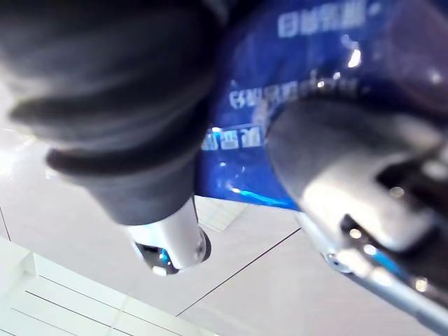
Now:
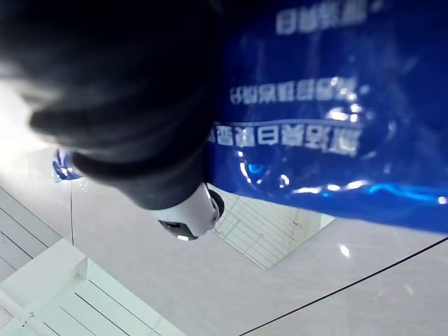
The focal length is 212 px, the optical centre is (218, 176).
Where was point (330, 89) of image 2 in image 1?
moved
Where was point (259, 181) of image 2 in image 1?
moved
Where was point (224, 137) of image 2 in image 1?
moved
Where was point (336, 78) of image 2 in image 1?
moved
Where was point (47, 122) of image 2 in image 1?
on the gripper
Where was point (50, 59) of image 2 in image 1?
on the gripper
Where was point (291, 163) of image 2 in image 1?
moved
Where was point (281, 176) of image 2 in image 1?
moved
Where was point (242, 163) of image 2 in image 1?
moved
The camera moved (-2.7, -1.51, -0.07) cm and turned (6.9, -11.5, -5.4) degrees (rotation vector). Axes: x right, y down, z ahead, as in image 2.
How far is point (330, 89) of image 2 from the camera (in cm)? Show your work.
In image 1: it moved, so can't triangulate
Depth by eye ≈ 11.1 cm
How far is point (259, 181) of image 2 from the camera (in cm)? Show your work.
In image 1: it moved, so can't triangulate
Depth by eye ≈ 10.2 cm
